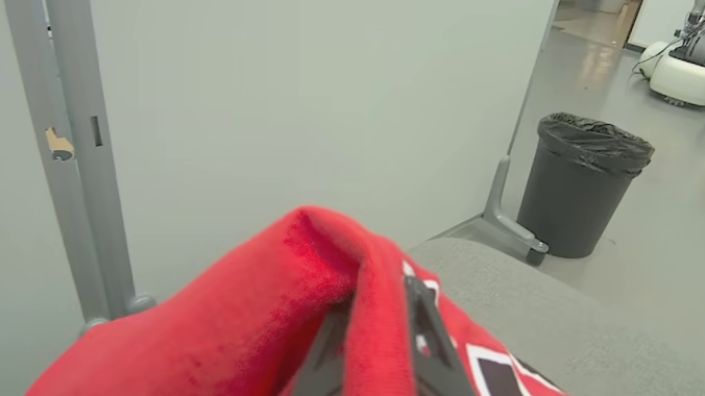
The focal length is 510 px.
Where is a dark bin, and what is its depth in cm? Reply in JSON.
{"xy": [590, 158], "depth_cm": 123.8}
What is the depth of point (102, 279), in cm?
65.3
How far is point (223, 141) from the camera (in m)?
0.69
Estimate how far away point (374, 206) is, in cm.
102.3
